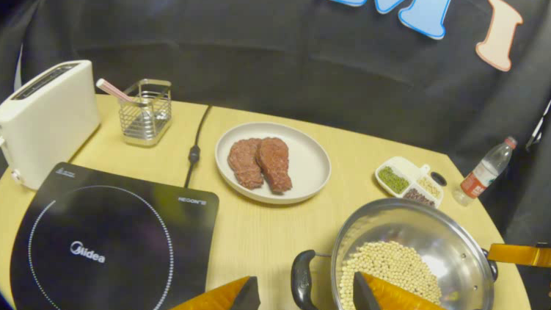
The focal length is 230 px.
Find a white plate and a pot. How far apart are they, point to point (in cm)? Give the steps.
White plate: at (309, 163), depth: about 47.7 cm
Pot: at (404, 222), depth: about 35.3 cm
Difference in the image plane: about 19.1 cm
Depth difference = 47.7 - 35.3 = 12.4 cm
Straight-line distance = sqrt(difference in the image plane^2 + depth difference^2) = sqrt(19.1^2 + 12.4^2) = 22.8 cm
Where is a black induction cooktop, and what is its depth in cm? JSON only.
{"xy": [117, 238], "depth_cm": 18.4}
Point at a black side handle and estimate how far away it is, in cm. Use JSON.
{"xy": [299, 266], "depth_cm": 21.2}
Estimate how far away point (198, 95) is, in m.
0.550
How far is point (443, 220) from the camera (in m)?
0.342
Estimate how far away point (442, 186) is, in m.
0.586
